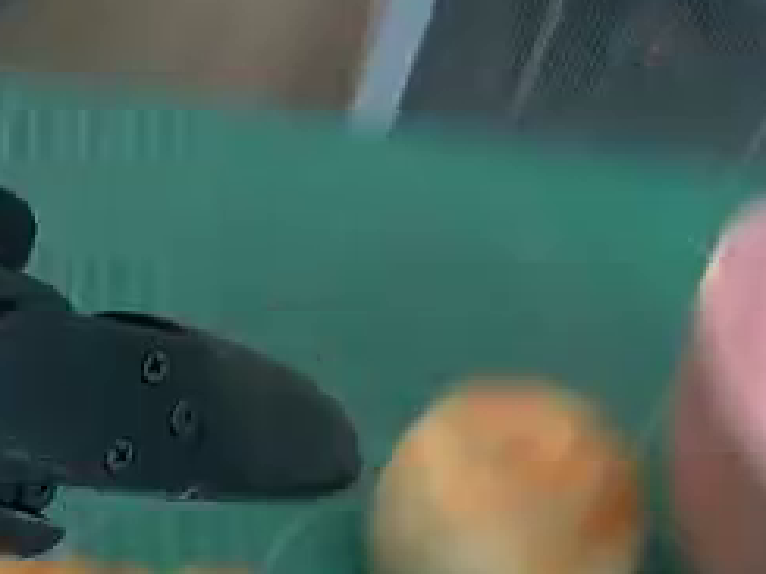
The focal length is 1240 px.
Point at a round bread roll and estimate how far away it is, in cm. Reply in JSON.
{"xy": [507, 500], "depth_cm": 33.1}
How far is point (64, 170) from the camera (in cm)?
46.9
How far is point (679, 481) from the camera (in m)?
0.312
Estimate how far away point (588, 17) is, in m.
0.999
